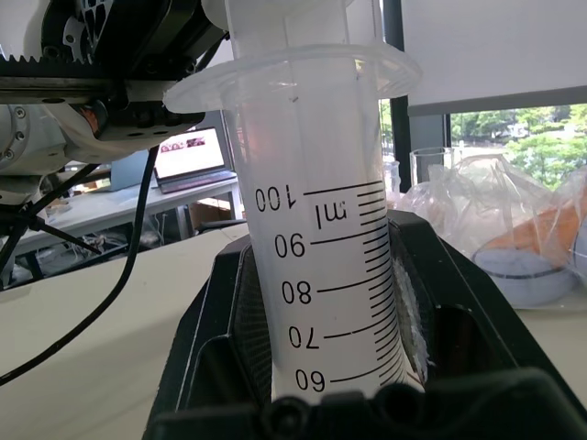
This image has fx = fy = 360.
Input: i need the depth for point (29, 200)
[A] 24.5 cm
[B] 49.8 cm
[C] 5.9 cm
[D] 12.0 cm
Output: [A]
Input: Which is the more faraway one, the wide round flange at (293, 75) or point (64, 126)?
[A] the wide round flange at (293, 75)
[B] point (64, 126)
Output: [B]
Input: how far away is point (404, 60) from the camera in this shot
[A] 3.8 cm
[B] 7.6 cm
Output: [B]
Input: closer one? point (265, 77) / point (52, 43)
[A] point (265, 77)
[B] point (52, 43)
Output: [A]
